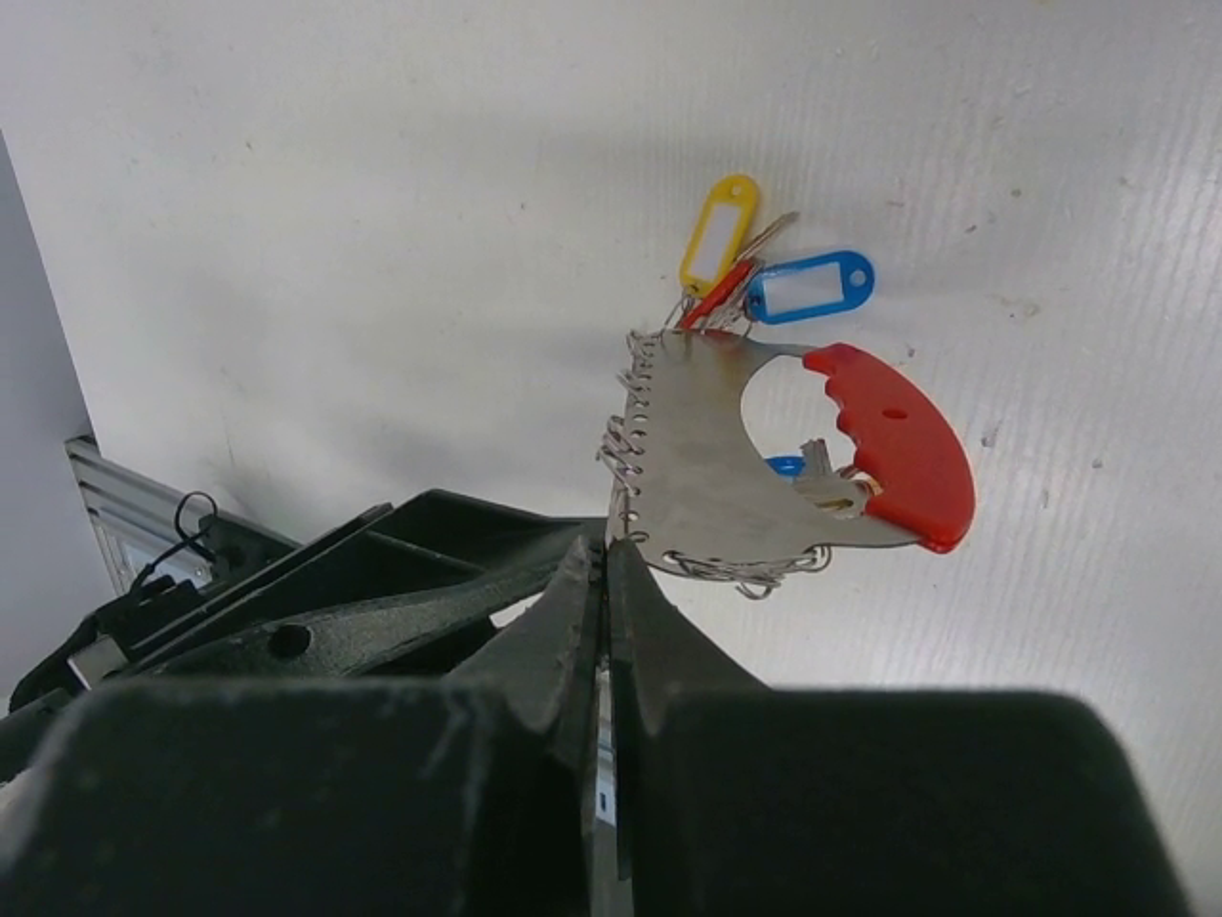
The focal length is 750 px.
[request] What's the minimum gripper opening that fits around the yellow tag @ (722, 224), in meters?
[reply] roughly 0.019 m
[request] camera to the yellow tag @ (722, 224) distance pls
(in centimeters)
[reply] Looks like 29.5 cm.
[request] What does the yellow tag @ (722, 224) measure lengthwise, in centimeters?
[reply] Roughly 4.8 cm.
